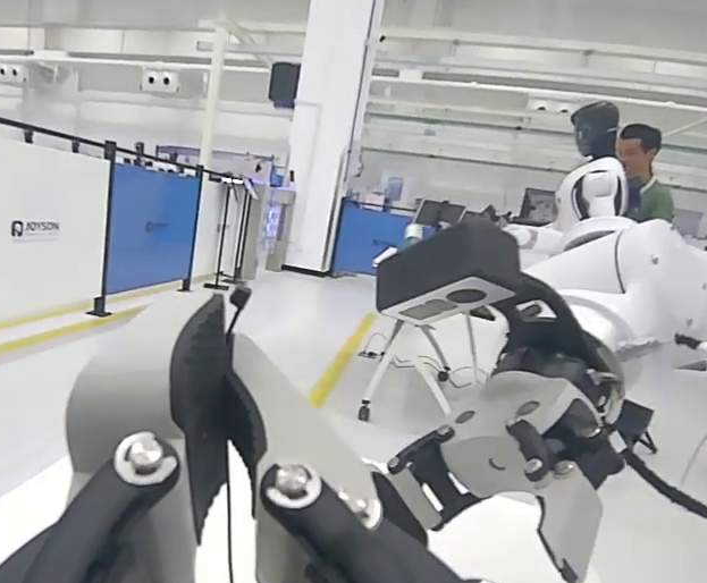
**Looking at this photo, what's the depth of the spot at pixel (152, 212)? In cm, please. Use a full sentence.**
The z-distance from the camera to the spot at pixel (152, 212) is 368cm.

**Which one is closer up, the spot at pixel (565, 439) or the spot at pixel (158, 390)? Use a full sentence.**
In the depth comparison of the spot at pixel (565, 439) and the spot at pixel (158, 390), the closer one is the spot at pixel (158, 390).

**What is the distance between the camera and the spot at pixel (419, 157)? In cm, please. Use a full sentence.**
The camera sees the spot at pixel (419, 157) at a depth of 609cm.

